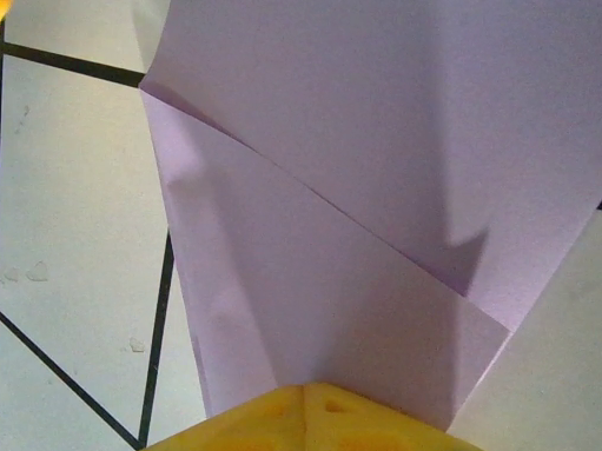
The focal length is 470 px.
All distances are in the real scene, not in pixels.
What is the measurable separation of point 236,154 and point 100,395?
93mm

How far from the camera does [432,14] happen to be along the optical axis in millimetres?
74

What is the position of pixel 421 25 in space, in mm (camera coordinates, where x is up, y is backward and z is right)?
(32, -75, 19)

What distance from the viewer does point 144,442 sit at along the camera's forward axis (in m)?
0.130

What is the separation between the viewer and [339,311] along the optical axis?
0.089m

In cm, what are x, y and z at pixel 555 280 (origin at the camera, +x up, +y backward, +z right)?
(-0.8, -6.7, 3.7)

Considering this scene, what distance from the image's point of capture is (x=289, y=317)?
96 millimetres

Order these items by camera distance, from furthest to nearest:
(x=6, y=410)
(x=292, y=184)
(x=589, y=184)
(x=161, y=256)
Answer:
(x=6, y=410) → (x=161, y=256) → (x=292, y=184) → (x=589, y=184)

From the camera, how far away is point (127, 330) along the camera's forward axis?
13.0cm

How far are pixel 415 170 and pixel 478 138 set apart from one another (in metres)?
0.011

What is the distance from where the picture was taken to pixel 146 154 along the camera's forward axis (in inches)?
4.65

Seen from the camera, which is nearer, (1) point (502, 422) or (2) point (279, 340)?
(1) point (502, 422)

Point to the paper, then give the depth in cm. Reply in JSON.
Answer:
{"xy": [388, 127], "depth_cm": 8.0}

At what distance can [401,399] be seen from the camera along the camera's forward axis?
0.082 meters

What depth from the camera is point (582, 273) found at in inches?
2.57

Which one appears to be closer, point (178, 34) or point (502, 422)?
point (502, 422)

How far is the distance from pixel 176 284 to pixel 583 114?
0.092m

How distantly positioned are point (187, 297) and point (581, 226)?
0.278ft
